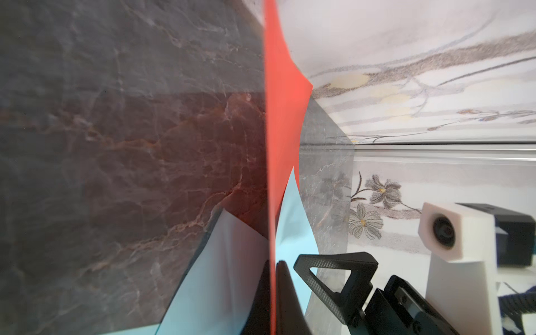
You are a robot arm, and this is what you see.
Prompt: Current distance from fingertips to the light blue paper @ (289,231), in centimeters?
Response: 12.8

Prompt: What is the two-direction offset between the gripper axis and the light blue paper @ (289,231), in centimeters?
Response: 2.0 right and 7.5 down

